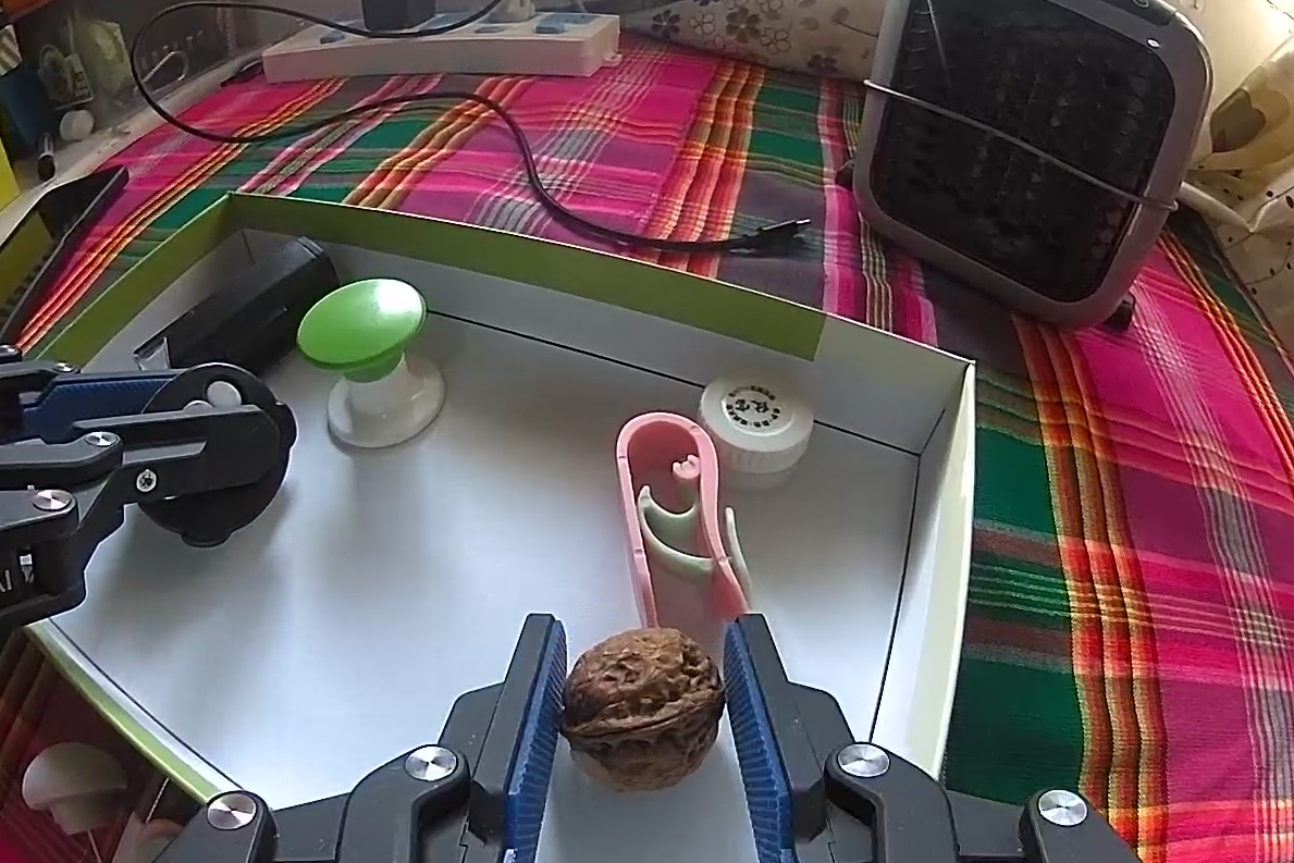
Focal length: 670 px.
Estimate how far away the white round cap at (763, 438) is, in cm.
16.0
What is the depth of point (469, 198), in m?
0.24
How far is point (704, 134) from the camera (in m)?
0.30
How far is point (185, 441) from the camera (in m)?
0.12
